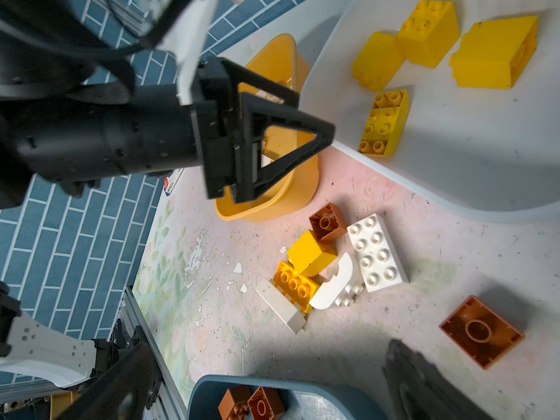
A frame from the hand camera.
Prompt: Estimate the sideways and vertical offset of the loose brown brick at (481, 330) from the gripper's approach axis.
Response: Right: 0.150 meters and down: 0.050 meters.

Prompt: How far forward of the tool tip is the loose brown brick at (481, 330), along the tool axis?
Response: 0.050 meters.

